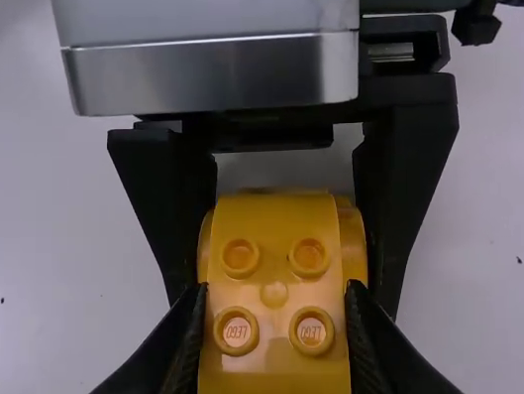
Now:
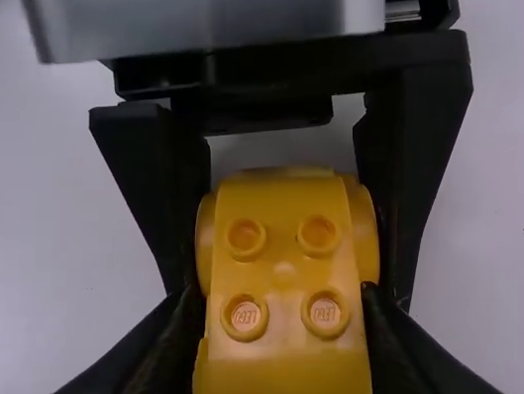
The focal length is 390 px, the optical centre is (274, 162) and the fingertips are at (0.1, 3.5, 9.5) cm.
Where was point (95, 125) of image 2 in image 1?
[112, 145]
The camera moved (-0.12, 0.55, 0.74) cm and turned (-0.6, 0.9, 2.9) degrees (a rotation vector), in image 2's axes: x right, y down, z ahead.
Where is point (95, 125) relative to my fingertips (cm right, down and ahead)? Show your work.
In image 1: (112, 145)
Lens distortion: small
Without the rotation = (112, 145) rotated by (0.6, -0.9, -2.9) degrees = (104, 149)
Disparity in y = 149 - 125 = 24 px
Pixels from centre = 149 - 162 = -13 px
Depth = (focal length · move down - pixels from centre · move ahead) / disparity = (390 · 0.55 - (-13) · 0.74) / 24 = (214.5 - (-9.62)) / 24 = 224.12 / 24 = 9.3 cm
Right of the camera = (x - centre x) · depth / focal length = (95 - 274) · 9.3 / 390 = -4.3 cm
Down from the camera = (y - centre y) · depth / focal length = (125 - 162) · 9.3 / 390 = -0.9 cm
Offset = (right, down, depth) - fingertips = (-4.3, -0.9, 9.3) - (0.1, 3.5, 9.5) = (-4.4, -4.4, -0.2) cm
Between the fingers? no
